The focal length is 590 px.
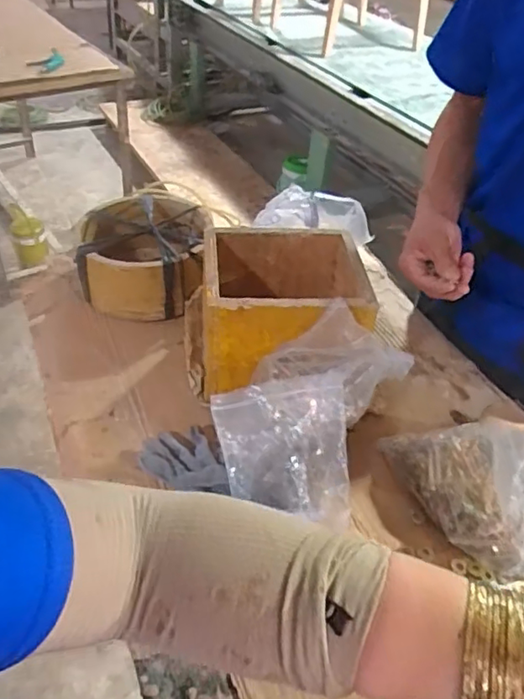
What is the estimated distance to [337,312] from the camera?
27.69 inches

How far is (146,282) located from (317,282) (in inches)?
10.17

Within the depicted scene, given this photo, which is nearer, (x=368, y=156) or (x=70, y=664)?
(x=70, y=664)

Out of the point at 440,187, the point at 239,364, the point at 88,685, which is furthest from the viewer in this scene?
the point at 88,685

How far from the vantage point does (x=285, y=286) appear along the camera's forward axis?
87.5 centimetres

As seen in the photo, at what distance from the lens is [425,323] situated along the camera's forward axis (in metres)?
1.00

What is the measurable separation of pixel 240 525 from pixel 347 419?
445 mm

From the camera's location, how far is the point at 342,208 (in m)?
1.00

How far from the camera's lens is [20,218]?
220.7 centimetres

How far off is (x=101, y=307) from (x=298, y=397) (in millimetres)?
411

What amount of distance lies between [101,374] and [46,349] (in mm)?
151

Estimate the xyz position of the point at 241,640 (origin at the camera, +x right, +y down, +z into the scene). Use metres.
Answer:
(-0.010, 0.133, 0.279)

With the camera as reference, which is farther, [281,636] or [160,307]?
[160,307]

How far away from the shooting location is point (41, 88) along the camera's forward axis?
1805 mm

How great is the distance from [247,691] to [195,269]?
56.1 cm

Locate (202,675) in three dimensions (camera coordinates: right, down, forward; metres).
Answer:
(-0.055, 0.298, 0.560)

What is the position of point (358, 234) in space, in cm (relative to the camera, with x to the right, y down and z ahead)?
(17.6, -20.9, 105.9)

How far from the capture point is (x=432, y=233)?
2.449ft

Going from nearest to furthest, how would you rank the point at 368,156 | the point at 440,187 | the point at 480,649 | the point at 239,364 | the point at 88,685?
the point at 480,649 → the point at 239,364 → the point at 440,187 → the point at 88,685 → the point at 368,156

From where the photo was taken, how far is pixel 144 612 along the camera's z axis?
0.942 feet

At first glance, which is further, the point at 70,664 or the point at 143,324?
the point at 70,664

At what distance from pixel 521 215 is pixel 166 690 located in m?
0.71

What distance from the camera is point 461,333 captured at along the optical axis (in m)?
0.89
